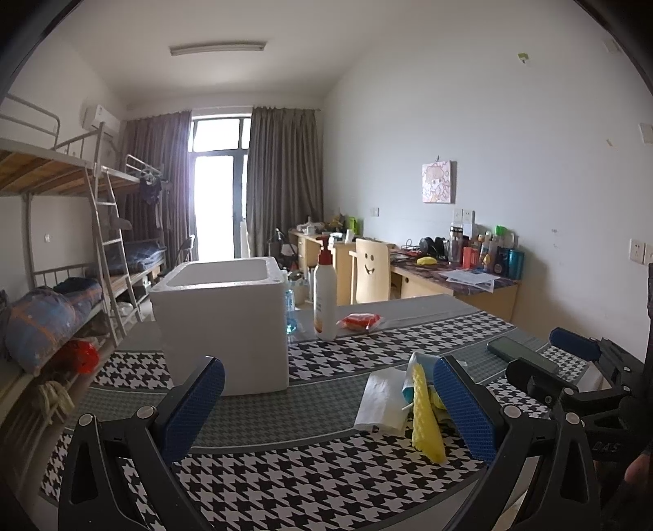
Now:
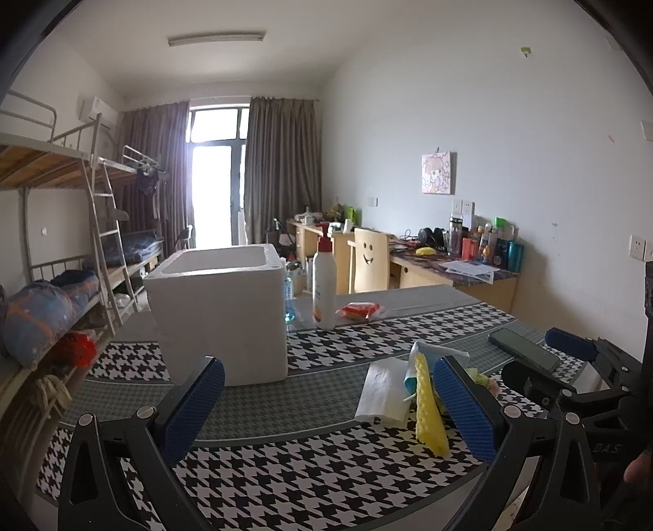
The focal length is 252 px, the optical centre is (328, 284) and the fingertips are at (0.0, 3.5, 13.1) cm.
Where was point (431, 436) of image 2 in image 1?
[428, 444]
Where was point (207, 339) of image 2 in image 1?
[211, 349]
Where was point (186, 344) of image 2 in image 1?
[190, 354]
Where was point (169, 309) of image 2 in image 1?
[174, 320]
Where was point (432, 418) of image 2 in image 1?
[429, 426]
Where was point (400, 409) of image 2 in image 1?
[398, 418]
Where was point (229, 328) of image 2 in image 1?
[232, 339]
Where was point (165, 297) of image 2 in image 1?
[170, 309]
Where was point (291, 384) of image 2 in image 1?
[292, 393]
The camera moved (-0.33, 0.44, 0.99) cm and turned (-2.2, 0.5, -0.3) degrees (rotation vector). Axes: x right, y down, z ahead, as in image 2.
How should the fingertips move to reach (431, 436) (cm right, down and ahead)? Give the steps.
Match in image 1: (428, 444)
Lens distortion: too large to triangulate
Estimated depth ≈ 18.3 cm
Right of the camera ≈ 9.3 cm
Down from the camera ≈ 13.7 cm
Offset = (right, down, depth) - fingertips = (9.3, 13.7, 18.3) - (0.0, 3.5, 13.1) = (9.3, 10.2, 5.2) cm
Between the fingers? no
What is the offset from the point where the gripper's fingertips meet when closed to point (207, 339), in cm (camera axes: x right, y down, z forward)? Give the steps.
Match in image 1: (211, 349)
Lens distortion: too large to triangulate
Estimated depth ≈ 27.6 cm
Right of the camera ≈ -14.7 cm
Down from the camera ≈ 6.6 cm
Offset = (right, down, depth) - fingertips = (-14.7, 6.6, 27.6) - (0.0, 3.5, 13.1) = (-14.7, 3.1, 14.5) cm
Between the fingers? no
